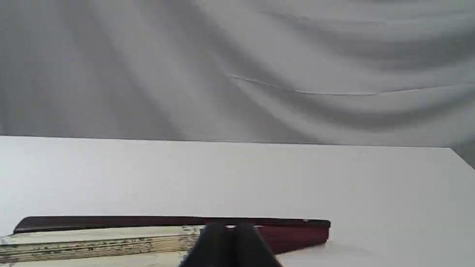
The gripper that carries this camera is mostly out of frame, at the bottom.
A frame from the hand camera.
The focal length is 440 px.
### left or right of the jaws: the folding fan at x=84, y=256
Left

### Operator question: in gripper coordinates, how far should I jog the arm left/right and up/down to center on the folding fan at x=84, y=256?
13.9 centimeters left and 17.6 centimeters down

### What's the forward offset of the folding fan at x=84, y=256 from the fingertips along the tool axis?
Roughly 26.8 centimeters

